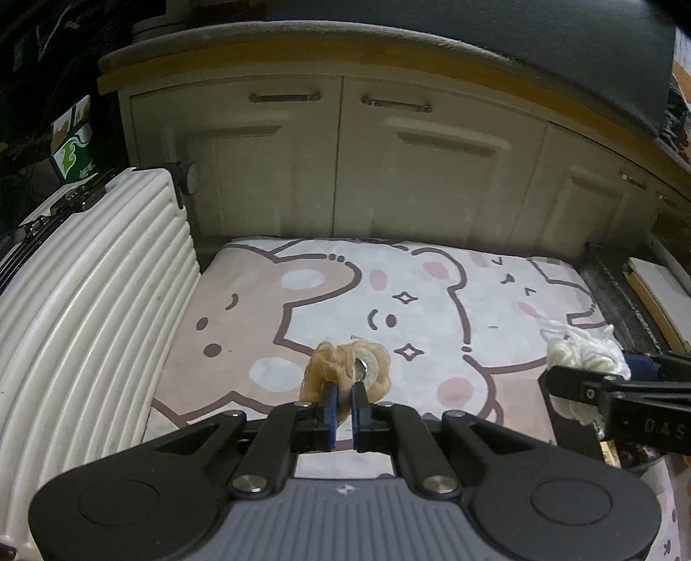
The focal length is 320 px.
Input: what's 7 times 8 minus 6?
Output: 50
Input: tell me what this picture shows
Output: a black gripper reaches over a cartoon-print mat with a crumpled tan item on it, in front of some pale cabinets.
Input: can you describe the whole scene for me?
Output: a mat printed with cute cartoon animals is spread out in front of cream cabinets with a dark top. a ribbed white case-like object stands on the left, and a bundle of white yarn sits among dark items on the right. a black gripper comes in from the bottom, with a crumpled tan item just beyond its fingers.
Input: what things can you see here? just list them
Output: cartoon mat, ribbed white case, cabinets, white yarn, crumpled tan item, black gripper
Input: In the actual world, point [567, 313] is how far from the point at [613, 294]?
Output: 5.0 inches
Input: So how far is the bear-print mat at [242, 311] from the white ribbed suitcase at [87, 311]?
Output: 9.1 inches
